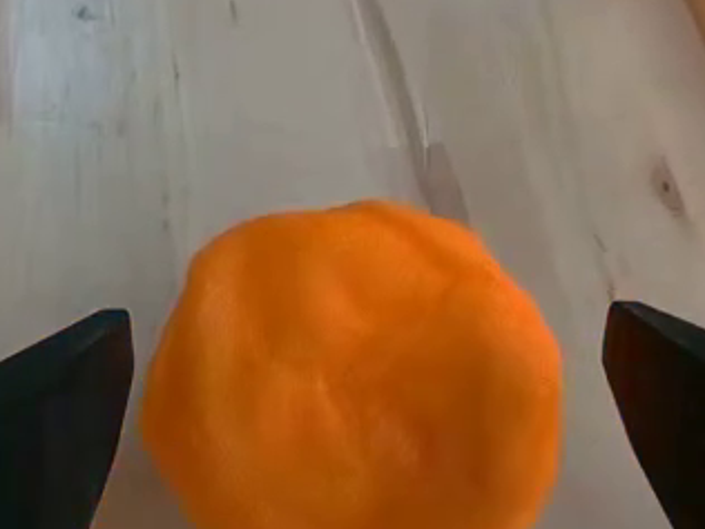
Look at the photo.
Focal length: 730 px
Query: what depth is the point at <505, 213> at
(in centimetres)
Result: About 19.3 centimetres from the camera.
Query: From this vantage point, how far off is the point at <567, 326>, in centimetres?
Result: Close to 18.5 centimetres.
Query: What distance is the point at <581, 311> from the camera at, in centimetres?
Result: Maybe 18.7 centimetres.
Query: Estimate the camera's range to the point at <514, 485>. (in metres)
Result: It's about 0.111 metres away.
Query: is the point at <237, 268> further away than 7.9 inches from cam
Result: No.
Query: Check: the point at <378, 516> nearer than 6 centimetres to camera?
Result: No.
